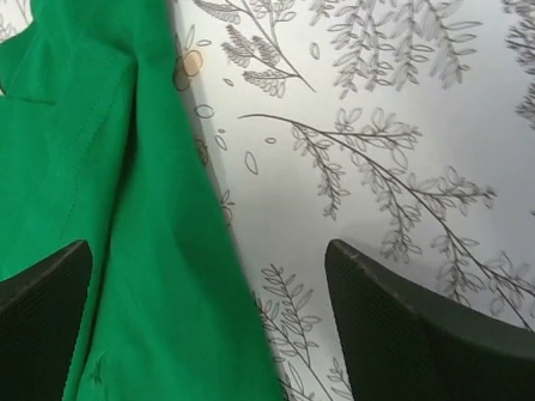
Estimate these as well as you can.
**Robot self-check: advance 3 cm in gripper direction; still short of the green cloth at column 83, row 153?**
yes

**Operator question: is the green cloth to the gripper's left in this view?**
yes

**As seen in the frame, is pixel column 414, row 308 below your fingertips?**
yes

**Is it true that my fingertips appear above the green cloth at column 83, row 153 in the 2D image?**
no

